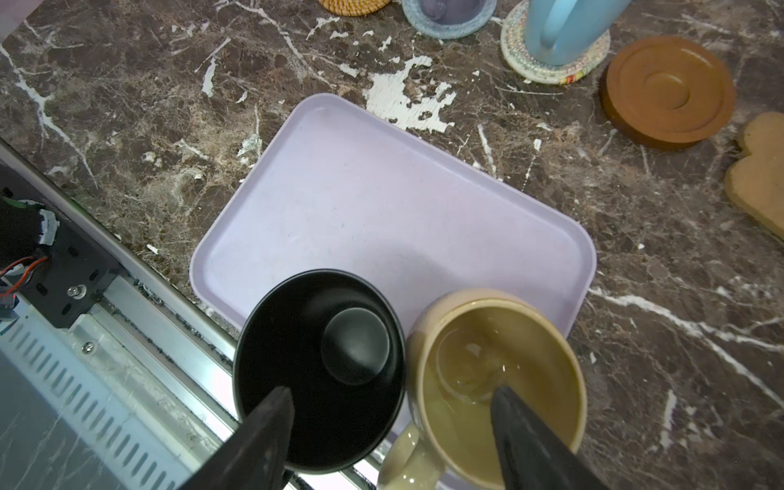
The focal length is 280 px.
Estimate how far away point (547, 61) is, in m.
0.270
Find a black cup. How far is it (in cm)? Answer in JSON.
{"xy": [318, 368], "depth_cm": 21.4}
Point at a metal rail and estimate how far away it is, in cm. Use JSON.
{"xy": [139, 305], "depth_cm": 26.0}
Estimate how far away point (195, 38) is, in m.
0.329
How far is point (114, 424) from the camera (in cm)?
23.5
